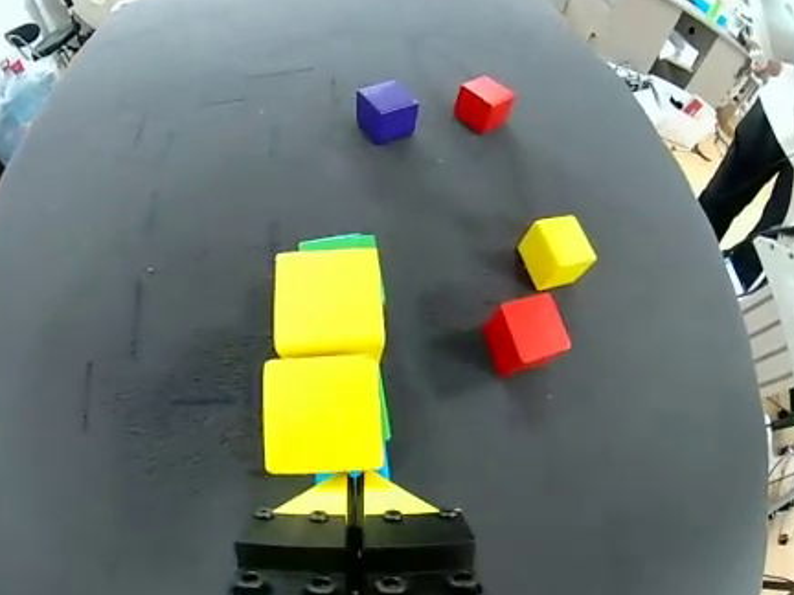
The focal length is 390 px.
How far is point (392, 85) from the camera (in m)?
0.229
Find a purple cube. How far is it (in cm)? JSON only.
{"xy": [386, 107], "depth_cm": 22.1}
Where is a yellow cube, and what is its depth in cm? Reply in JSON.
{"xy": [322, 403], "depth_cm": 10.7}
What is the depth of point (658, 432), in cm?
18.3
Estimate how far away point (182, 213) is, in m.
0.228
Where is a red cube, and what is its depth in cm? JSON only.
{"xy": [526, 333], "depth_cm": 17.2}
